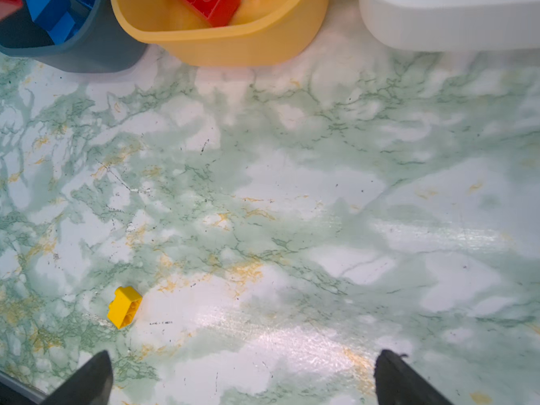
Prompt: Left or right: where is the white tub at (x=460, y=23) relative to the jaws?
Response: Right

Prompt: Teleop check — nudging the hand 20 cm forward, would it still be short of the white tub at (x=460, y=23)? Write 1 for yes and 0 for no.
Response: 0

